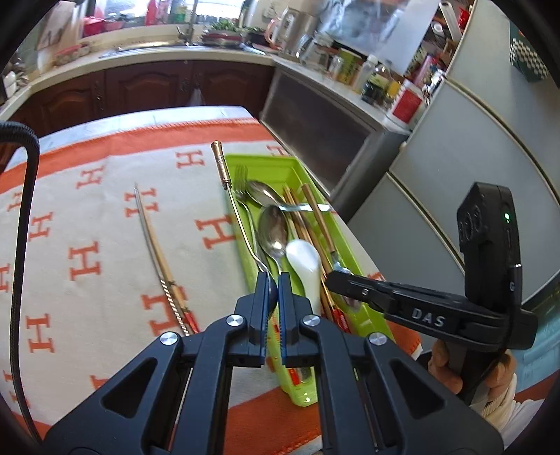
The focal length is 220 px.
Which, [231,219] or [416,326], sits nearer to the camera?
[416,326]

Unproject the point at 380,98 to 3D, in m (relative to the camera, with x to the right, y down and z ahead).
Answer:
(0.394, -0.450, 0.633)

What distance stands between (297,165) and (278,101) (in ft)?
2.30

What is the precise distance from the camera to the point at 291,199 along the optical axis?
32.0 cm

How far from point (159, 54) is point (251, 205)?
29.91 inches

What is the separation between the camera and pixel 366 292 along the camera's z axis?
14.0 centimetres

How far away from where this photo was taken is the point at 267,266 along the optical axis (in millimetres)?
241

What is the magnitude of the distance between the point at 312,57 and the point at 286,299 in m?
1.09

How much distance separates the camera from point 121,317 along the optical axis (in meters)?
0.15

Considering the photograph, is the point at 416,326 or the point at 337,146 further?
the point at 337,146

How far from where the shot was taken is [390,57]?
0.58 m

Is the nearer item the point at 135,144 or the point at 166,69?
the point at 135,144

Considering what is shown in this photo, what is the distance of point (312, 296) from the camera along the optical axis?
0.704ft

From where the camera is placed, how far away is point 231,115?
481 mm

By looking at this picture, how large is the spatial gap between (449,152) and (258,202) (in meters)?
0.48

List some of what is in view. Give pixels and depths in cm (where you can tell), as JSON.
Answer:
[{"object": "green tray", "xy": [270, 163], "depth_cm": 31.9}, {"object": "thin metal spoon", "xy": [237, 217]}, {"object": "black cable", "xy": [24, 210]}, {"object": "refrigerator", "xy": [455, 158]}]

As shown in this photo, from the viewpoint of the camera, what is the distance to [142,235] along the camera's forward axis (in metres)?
0.22

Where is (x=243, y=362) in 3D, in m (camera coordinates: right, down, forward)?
(-0.011, 0.052, 0.066)
